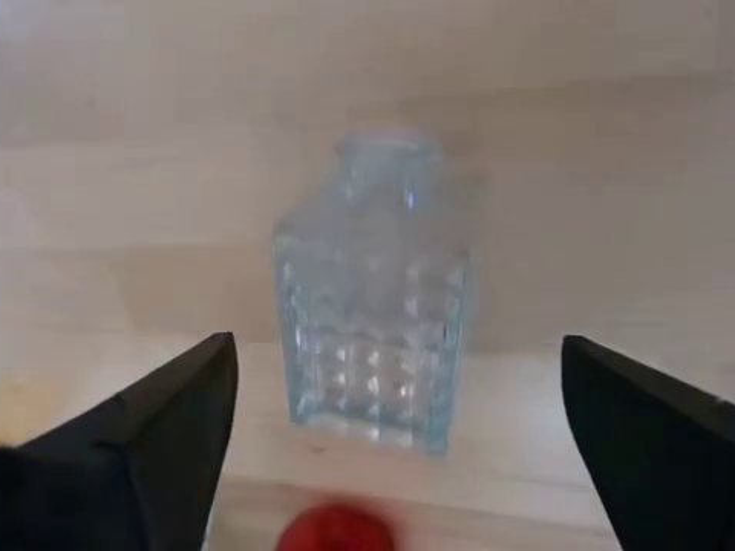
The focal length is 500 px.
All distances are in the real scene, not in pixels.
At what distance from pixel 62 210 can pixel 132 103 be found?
75 mm

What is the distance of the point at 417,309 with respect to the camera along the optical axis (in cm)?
20.2

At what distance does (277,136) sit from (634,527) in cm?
15.6

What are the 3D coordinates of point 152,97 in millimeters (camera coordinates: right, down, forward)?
(-82, -68, 187)

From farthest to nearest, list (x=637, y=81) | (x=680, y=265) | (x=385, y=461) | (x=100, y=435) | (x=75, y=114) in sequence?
(x=385, y=461) > (x=75, y=114) > (x=680, y=265) > (x=637, y=81) > (x=100, y=435)

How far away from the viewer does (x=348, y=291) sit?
0.207 m

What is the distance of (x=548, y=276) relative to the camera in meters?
0.178

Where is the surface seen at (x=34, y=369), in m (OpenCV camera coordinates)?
(-0.207, 0.059, 0.307)

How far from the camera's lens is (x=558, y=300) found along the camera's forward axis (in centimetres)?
18.2

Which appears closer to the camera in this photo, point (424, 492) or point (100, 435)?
point (100, 435)

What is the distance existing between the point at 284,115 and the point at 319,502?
222 mm

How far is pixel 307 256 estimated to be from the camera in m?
0.204

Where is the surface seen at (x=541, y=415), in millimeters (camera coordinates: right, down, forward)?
(74, 60, 211)

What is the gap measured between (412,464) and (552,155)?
167 millimetres

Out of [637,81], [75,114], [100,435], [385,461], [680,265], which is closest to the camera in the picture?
[100,435]

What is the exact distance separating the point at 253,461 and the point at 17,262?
6.59 inches

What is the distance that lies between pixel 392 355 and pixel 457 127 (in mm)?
103

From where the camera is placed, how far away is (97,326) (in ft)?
0.874

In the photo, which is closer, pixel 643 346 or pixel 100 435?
pixel 100 435

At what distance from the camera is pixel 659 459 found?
0.075 m

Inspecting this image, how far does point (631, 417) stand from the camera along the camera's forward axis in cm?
8.1

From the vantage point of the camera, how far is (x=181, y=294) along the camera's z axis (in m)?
0.236

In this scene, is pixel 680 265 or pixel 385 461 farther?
pixel 385 461
